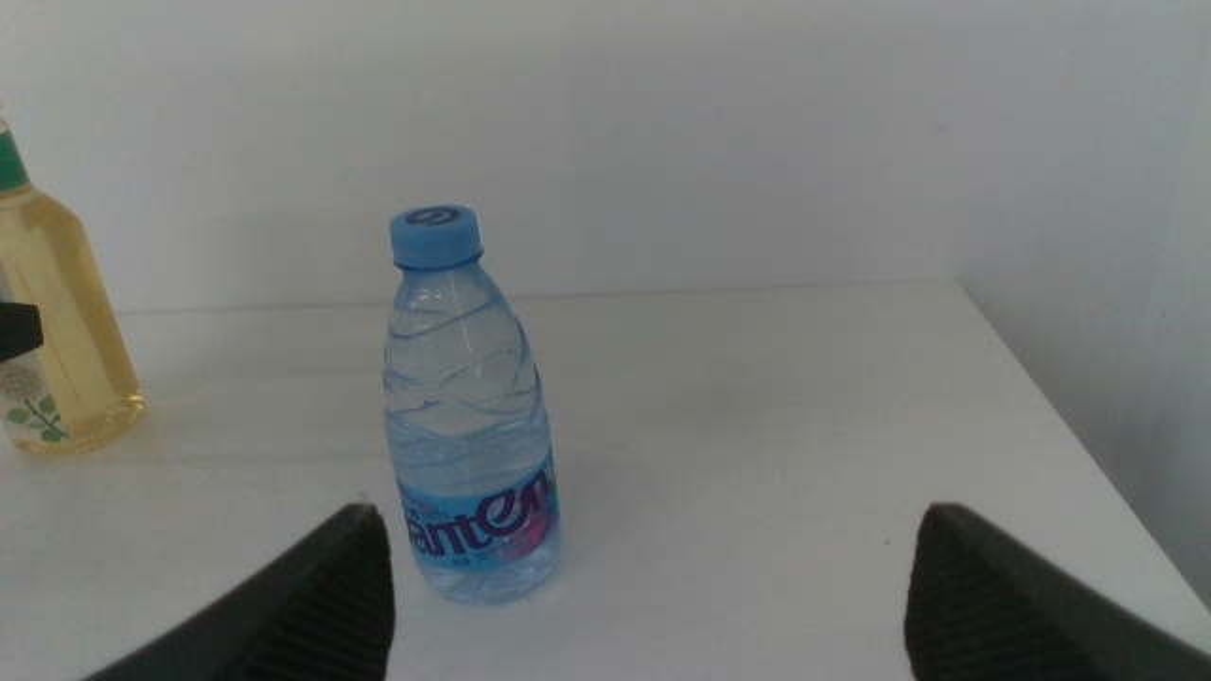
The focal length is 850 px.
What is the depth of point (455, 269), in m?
0.31
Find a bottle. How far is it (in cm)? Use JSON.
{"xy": [468, 432], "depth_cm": 32.6}
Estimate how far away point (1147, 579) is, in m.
0.36
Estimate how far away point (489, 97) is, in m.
0.59
